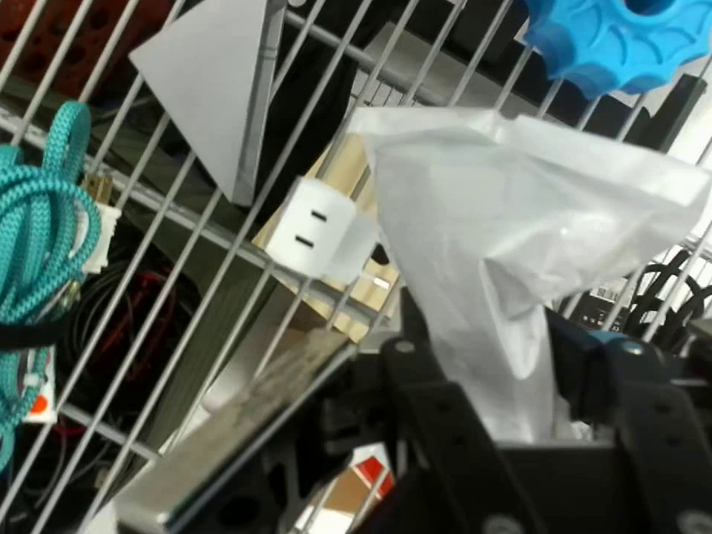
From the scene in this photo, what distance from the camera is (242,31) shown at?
9.72 inches

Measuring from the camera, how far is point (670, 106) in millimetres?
268

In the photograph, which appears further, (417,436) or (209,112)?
(209,112)

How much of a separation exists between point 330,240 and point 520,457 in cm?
18.6

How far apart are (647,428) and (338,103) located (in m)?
0.221

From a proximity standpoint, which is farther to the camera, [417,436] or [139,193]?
[139,193]

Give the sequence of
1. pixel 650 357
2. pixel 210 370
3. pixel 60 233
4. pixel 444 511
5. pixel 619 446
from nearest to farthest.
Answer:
pixel 444 511 < pixel 619 446 < pixel 650 357 < pixel 60 233 < pixel 210 370

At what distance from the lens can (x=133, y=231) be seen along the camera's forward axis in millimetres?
302

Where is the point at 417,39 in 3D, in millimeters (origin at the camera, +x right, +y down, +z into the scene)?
(30, -111, 266)

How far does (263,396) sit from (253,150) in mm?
171

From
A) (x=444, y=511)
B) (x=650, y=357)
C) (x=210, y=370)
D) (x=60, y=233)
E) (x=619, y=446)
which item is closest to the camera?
(x=444, y=511)

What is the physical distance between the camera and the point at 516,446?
3.85 inches

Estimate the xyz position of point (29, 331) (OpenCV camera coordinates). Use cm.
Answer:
(-14.8, 2.9, 25.3)

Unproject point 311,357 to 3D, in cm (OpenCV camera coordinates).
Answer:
(-1.0, 2.1, 12.7)

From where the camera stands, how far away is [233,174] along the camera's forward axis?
0.849 feet

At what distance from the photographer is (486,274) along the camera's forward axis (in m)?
0.138

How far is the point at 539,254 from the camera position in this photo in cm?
13.7

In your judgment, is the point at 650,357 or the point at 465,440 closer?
the point at 465,440

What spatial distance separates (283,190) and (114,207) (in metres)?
0.088

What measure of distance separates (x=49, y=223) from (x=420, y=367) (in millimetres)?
203

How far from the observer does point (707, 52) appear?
234 millimetres

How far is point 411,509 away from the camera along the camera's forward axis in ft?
0.268

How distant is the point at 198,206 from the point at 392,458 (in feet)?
0.761
